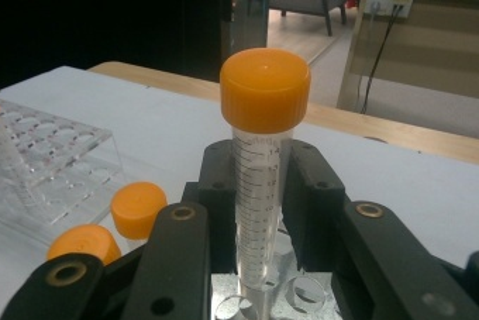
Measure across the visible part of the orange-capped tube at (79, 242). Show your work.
Real size ≈ 2.1 cm
Edge pixels: (55, 240), (117, 246)
Apparent size = √((117 - 55)² + (246 - 240)²) = 62 px
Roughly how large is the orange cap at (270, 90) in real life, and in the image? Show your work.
Real size ≈ 1.8 cm
Edge pixels: (221, 90), (307, 90)
Apparent size = 307 - 221 = 86 px
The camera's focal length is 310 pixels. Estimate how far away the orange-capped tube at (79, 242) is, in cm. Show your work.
Distance = focal length · real size / apparent size = 310 · 2.1 / 62 = 10.5 cm
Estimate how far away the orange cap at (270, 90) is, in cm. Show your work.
Distance = focal length · real size / apparent size = 310 · 1.8 / 86 = 6.5 cm
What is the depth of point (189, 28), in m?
1.374
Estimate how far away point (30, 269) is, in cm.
23.6
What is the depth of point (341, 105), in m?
1.591
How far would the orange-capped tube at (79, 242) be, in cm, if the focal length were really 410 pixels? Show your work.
Distance = focal length · real size / apparent size = 410 · 2.1 / 62 = 13.9 cm
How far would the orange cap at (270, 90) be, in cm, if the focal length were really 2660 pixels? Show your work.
Distance = focal length · real size / apparent size = 2660 · 1.8 / 86 = 55.7 cm
